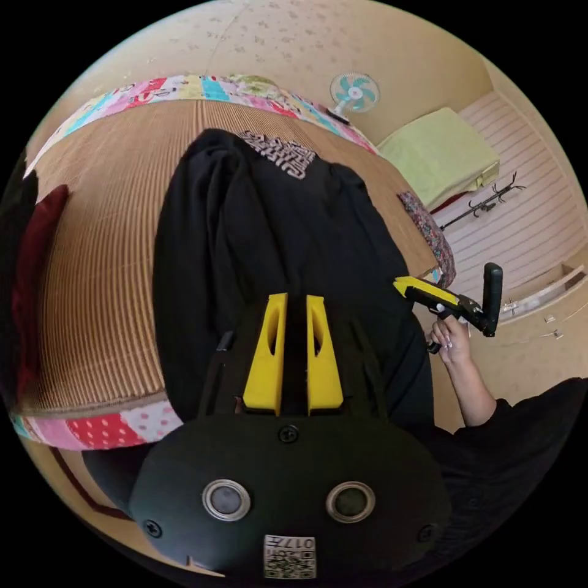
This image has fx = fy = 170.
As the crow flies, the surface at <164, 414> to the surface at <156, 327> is 9.7cm.
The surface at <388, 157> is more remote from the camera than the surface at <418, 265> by 91.9cm.
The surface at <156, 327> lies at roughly 13.5cm from the camera.
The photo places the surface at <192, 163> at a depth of 20.3cm.
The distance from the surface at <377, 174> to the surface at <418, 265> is 51.1cm.
